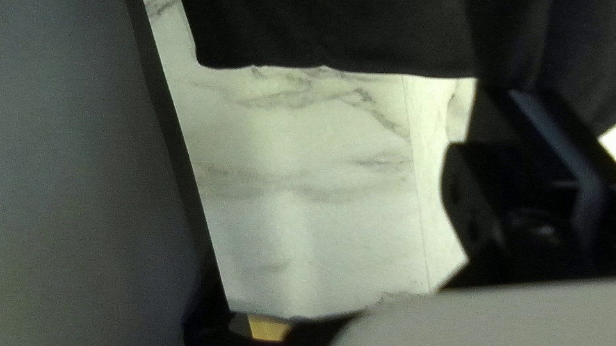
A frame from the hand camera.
1. Going by depth from the camera, is the point at <252, 160> the nearer one relative to the point at <19, 245>?
No.
2. How far from the camera would you say the point at <319, 13> is (mm)?
~378mm.
3. How far does the camera sit from the point at <161, 322> (mm)?
~502mm.
4. Can you estimate how far the point at <19, 245> is from the point at <252, 160> (mm)?
~158mm.
5. how far between the point at <196, 259> and the point at <384, 55>
(Unit: mm)
~238mm.
